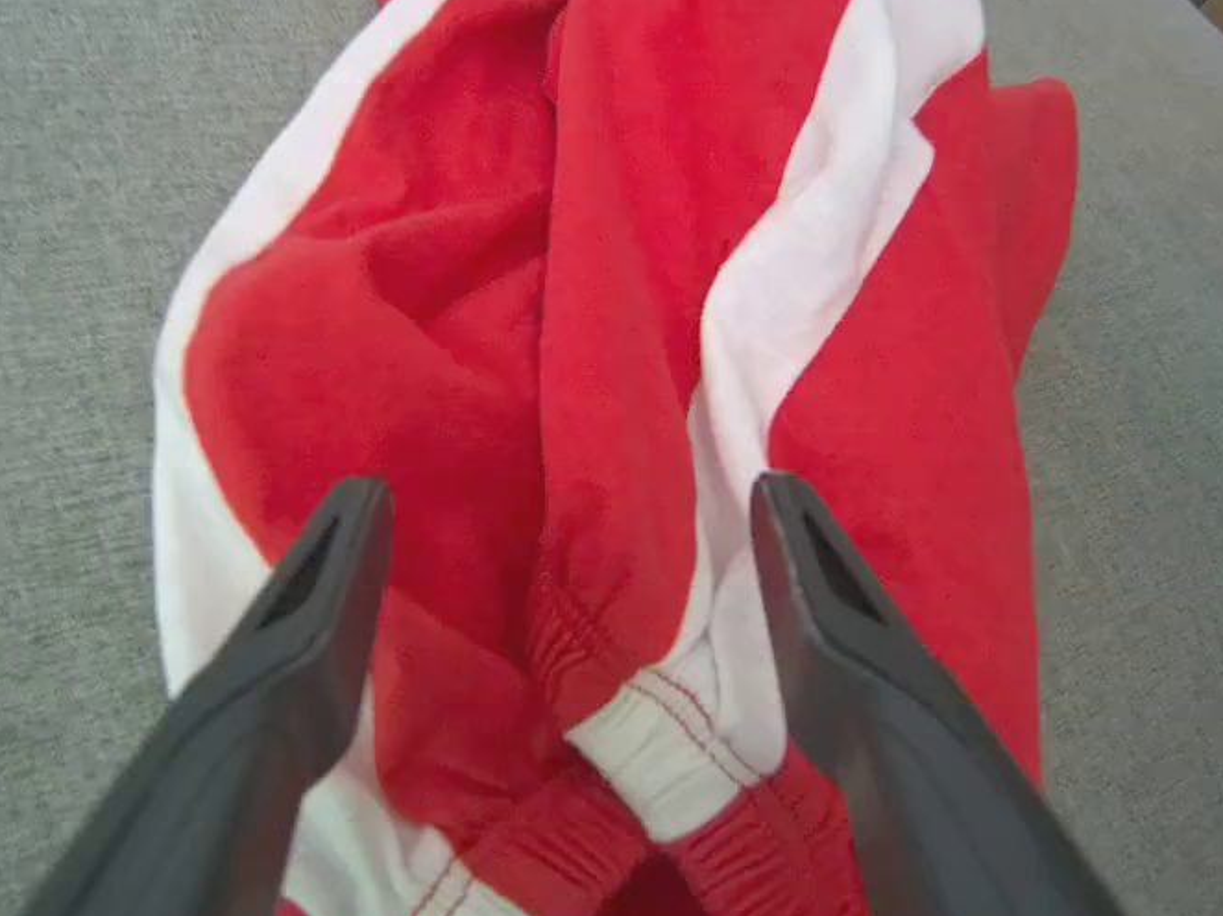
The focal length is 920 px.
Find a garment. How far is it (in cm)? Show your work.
Position in the image: (632, 252)
Opposite edges: (155, 441), (1021, 466)
Apparent span = √((1021 − 155)² + (466 − 441)²) = 866 px
Actual span ≈ 14.5 cm
Distance = focal length × actual span ÷ apparent span = 920 × 14.5 ÷ 866 = 15.4 cm
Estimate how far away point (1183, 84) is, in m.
0.42
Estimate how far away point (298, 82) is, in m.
0.20
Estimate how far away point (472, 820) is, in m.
0.12
